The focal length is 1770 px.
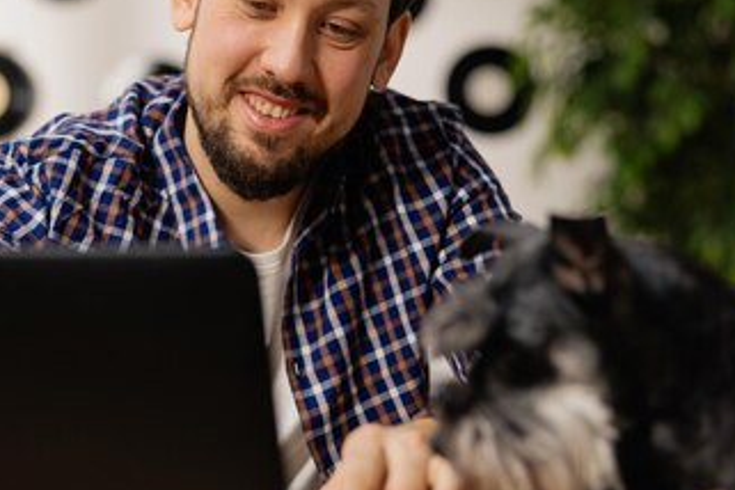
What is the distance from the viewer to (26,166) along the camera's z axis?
192 cm

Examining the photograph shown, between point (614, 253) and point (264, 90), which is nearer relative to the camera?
point (614, 253)

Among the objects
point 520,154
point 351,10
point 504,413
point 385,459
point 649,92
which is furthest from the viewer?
point 520,154

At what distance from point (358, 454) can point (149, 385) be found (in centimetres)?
33

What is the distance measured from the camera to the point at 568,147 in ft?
17.1

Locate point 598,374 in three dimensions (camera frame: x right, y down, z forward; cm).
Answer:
(11, 6, 85)

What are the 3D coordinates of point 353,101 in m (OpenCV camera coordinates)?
(-0.01, -0.15, 1.88)

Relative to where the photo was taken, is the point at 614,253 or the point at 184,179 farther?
the point at 184,179

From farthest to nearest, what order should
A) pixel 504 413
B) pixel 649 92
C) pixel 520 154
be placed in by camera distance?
pixel 520 154
pixel 649 92
pixel 504 413

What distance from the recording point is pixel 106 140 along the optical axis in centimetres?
199

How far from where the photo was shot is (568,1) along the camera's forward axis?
5336mm

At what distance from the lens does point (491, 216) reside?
6.70 feet

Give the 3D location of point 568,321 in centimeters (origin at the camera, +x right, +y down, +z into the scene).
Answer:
(10, 4, 86)

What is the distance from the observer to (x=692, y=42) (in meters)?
5.26

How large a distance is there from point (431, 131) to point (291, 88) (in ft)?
0.99

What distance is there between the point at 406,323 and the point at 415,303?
0.03m

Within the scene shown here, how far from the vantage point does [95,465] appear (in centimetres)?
91

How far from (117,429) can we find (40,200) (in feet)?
3.35

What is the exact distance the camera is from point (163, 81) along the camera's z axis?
218cm

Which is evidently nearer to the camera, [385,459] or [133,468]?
[133,468]

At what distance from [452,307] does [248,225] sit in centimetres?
117

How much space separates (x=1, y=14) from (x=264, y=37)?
16.2 feet

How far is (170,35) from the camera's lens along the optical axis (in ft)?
21.4
